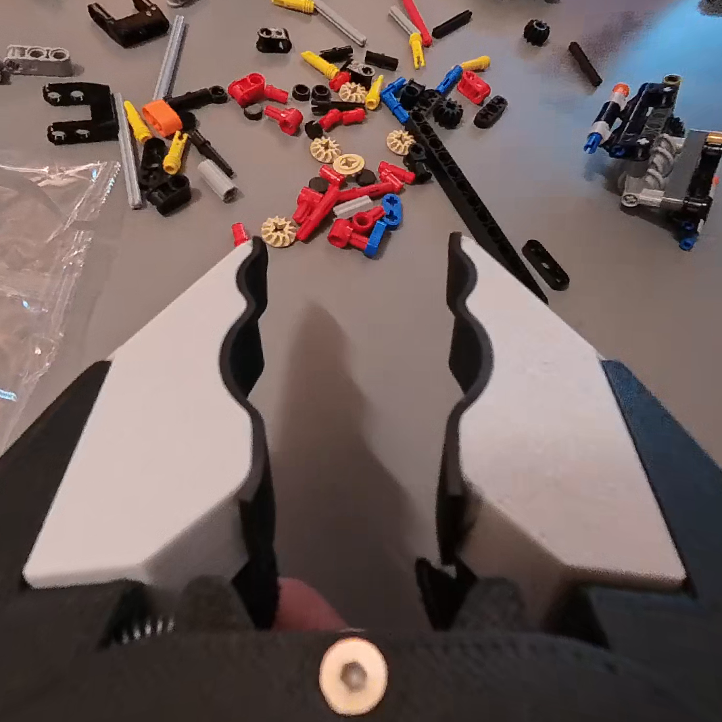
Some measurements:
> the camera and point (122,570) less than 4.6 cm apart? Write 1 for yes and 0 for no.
0
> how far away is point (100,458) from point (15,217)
14.0 cm
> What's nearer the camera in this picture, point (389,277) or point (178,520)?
Point (178,520)
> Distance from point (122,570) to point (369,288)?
14.5 cm
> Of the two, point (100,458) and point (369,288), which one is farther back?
Point (369,288)
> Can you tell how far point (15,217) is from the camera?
17.5 cm
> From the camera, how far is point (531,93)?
26.1 cm
